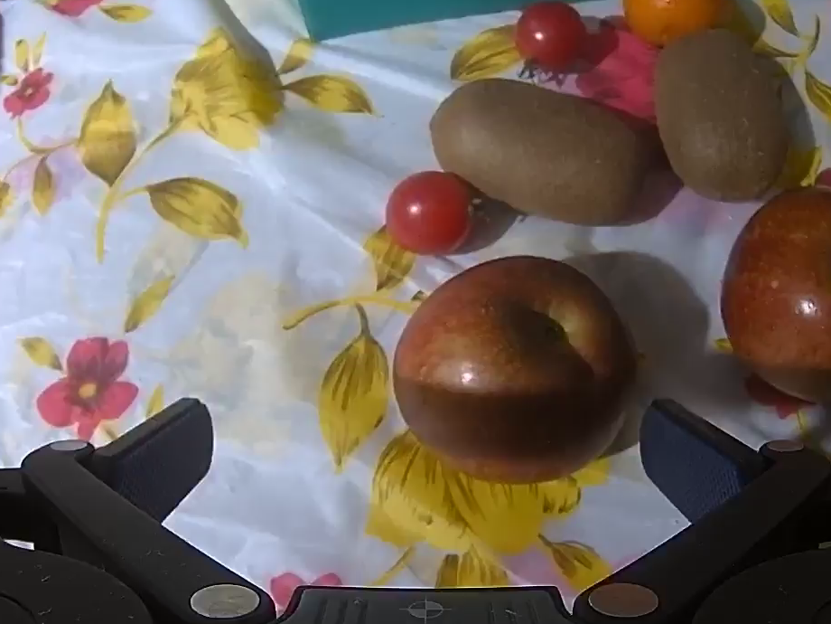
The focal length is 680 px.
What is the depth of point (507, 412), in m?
0.162
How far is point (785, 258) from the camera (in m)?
0.172
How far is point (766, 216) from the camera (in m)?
0.186
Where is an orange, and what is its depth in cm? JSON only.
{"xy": [669, 1], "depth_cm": 23.3}
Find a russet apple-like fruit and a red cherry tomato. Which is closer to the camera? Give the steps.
Russet apple-like fruit: at (513, 369), depth ≈ 16.1 cm
Red cherry tomato: at (428, 210), depth ≈ 21.5 cm
Compare the depths: 16.1 < 21.5
Closer: russet apple-like fruit
